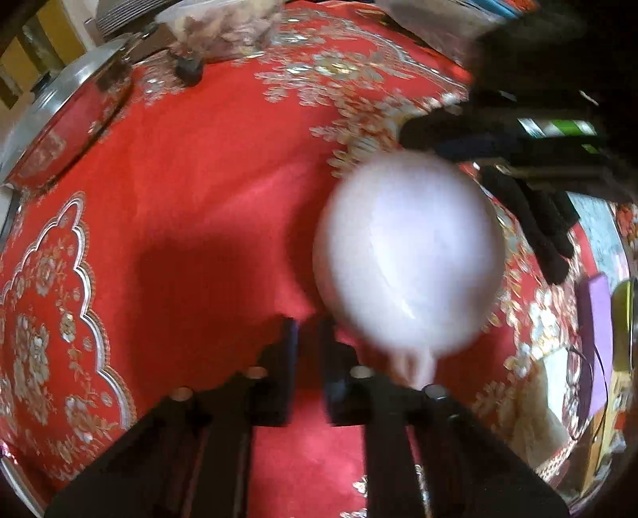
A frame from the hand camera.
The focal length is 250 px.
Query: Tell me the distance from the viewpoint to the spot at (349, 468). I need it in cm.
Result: Approx. 10.6 centimetres
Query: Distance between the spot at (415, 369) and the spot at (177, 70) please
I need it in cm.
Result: Approx. 32.8 centimetres
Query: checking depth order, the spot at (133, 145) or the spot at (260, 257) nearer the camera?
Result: The spot at (260, 257)
